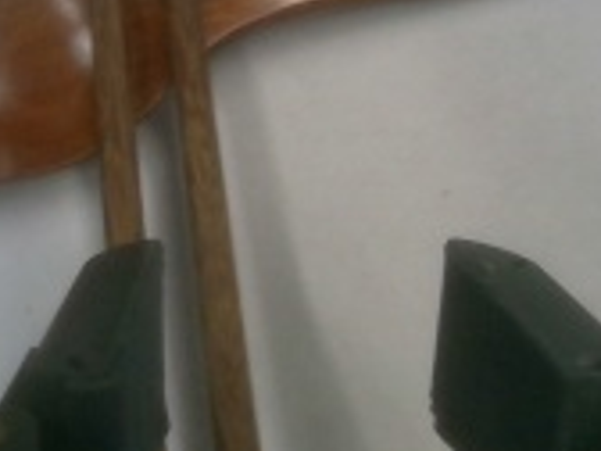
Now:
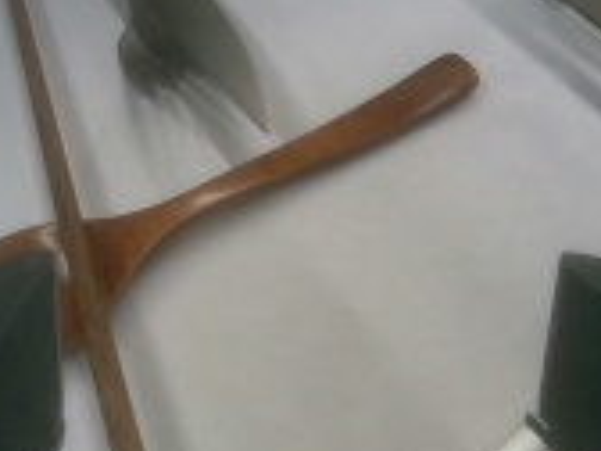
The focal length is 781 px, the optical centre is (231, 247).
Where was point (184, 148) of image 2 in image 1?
out of view
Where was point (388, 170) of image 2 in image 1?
[550, 9]
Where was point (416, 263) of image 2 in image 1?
[553, 152]
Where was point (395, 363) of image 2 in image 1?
hidden
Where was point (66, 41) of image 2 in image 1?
out of view
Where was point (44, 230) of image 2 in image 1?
out of view
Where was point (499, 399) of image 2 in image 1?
out of view
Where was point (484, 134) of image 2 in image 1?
out of view
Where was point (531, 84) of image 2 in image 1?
out of view
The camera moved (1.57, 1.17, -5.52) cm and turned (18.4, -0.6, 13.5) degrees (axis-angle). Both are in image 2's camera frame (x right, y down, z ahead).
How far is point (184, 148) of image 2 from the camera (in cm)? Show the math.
Match in image 1: out of view, so can't triangulate
Depth ≈ 23.7 cm
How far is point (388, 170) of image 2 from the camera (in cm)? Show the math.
Match in image 1: (550, 9)
Lens distortion: small
With the camera's turn undone = (550, 9) rotated by (-18.4, 0.6, -13.5) degrees = (509, 200)
Parallax in x = 509 − 388 = 121 px
Pixels from centre = 509 − 231 = 278 px
Depth = (focal length × move right − pixels from centre × move ahead) / parallax = (781 × 1.57 − 278 × (-5.52)) / 121 = (1226.17 − (-1534.56)) / 121 = 2760.73 / 121 = 22.8 cm
